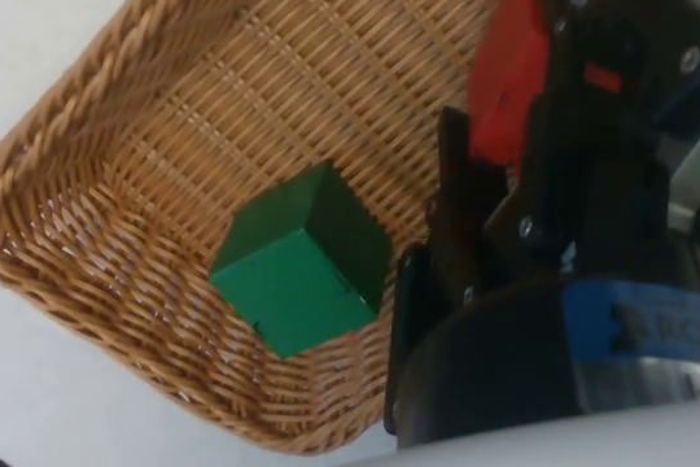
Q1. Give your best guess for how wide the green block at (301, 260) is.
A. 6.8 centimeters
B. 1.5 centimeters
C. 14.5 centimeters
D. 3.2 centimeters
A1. A

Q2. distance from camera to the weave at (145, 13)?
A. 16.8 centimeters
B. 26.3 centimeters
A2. B

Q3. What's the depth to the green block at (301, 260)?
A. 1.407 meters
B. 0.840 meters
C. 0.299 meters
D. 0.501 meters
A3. C

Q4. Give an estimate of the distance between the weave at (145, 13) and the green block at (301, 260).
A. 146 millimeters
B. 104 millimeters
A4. B

